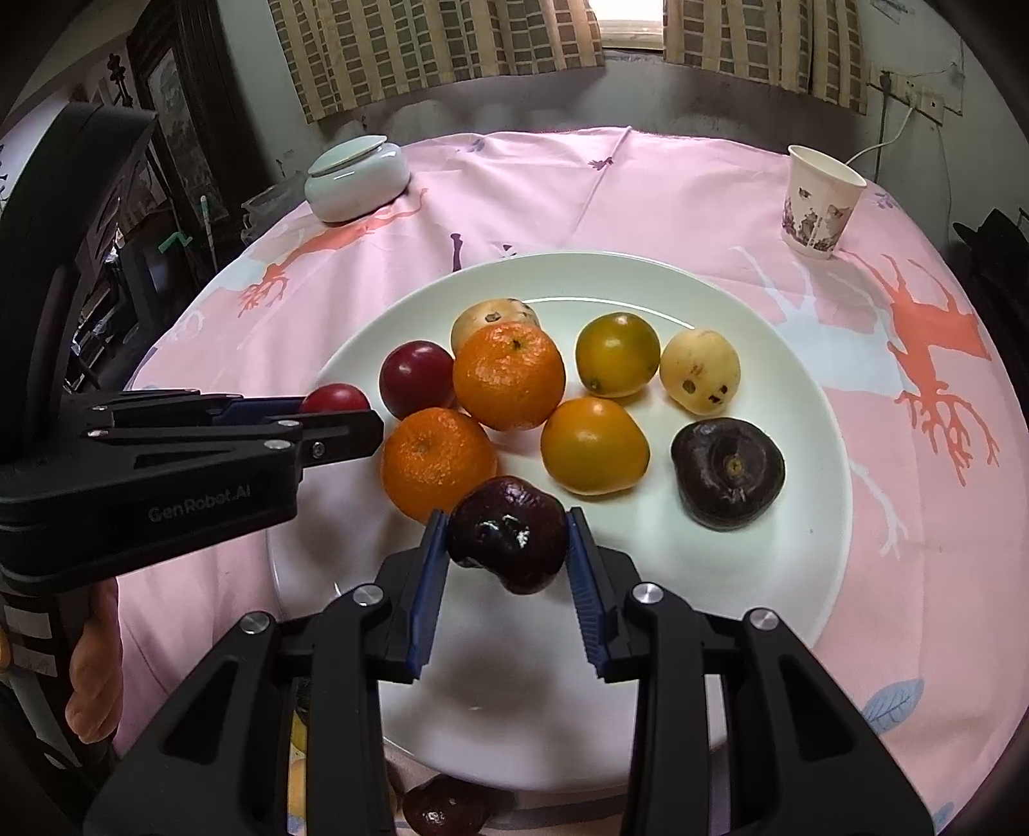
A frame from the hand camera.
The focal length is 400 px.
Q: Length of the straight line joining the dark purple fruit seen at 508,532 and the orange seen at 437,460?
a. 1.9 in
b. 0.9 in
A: a
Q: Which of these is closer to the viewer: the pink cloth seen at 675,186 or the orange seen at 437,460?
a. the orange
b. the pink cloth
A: a
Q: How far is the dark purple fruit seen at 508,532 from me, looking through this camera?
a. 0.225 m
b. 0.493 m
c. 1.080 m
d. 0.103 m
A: d
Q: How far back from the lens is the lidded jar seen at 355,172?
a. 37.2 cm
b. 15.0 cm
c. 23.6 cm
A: a
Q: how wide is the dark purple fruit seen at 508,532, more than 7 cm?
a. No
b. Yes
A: a
